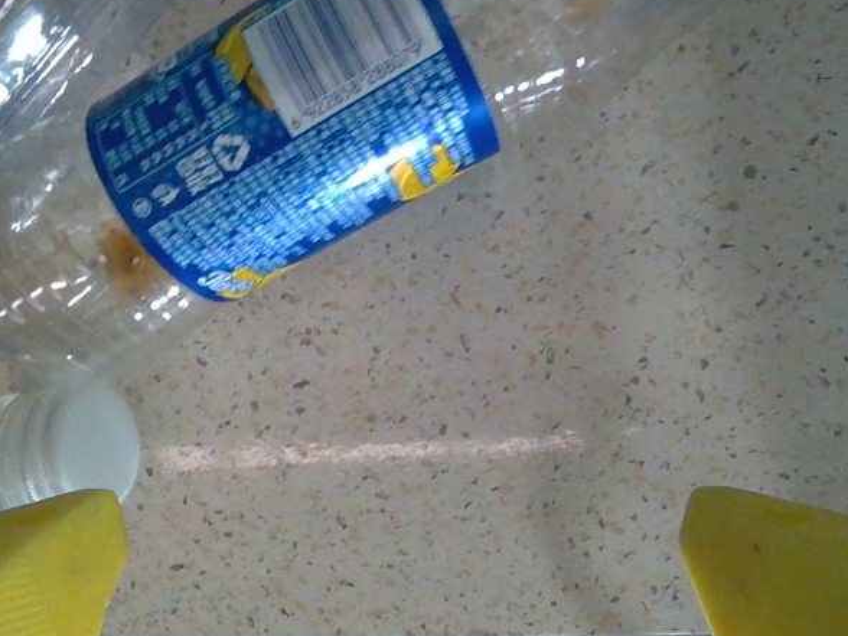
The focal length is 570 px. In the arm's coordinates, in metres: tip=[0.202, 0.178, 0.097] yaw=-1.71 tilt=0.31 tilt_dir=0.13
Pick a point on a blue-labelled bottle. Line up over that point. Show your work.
Blue-labelled bottle: pixel (292, 144)
Spot straight below the gripper: (423, 371)
Error right in the picture: about -0.023 m
Error up in the picture: about 0.062 m
Picture right, in the arm's axes = (cos(yaw), sin(yaw)) = (cos(-1.71), sin(-1.71)) = (-0.139, -0.990)
Picture up, in the arm's axes = (-sin(yaw), cos(yaw)) = (0.990, -0.139)
Move = error right * picture right + error up * picture up = -0.023 * (-0.139, -0.990) + 0.062 * (0.990, -0.139) = (0.065, 0.014) m
Target = tip + move = (0.202, 0.178) + (0.065, 0.014) = (0.267, 0.192) m
Distance to move = sqrt(0.065^2 + 0.014^2) = 0.066 m
Lined up before moving (within 0.02 m)? 0.066 >= 0.02, so no
